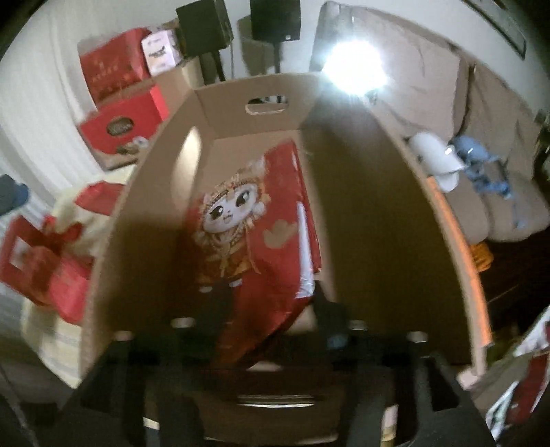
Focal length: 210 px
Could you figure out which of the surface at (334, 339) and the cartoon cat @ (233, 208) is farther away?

cartoon cat @ (233, 208)

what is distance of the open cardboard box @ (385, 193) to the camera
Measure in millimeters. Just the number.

171

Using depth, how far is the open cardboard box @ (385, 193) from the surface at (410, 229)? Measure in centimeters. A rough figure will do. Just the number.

5

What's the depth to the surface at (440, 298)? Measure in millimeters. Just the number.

97

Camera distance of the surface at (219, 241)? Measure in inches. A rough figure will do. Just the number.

7

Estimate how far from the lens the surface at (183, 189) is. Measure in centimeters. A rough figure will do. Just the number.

25

